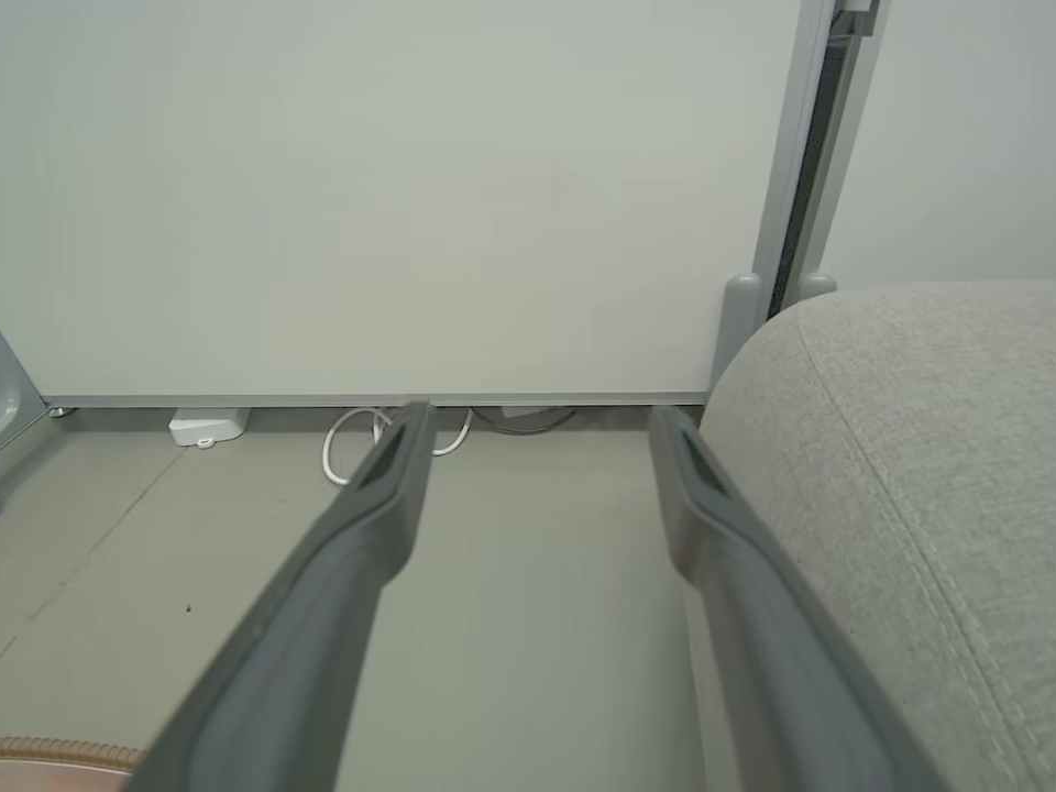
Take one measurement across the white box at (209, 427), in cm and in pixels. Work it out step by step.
Actual size ≈ 9.8 cm
Opposite edges: (170, 429), (244, 427)
Size in the image = √((244 − 170)² + (429 − 427)²) = 74 px
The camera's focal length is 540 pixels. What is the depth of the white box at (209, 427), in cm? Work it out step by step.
Depth = focal length × actual size / size in the image = 540 × 9.8 / 74 = 71.5 cm
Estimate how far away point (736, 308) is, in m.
0.612
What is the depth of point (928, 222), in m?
0.549
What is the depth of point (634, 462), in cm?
70.2
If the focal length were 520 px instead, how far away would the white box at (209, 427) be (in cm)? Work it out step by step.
Depth = focal length × actual size / size in the image = 520 × 9.8 / 74 = 68.9 cm
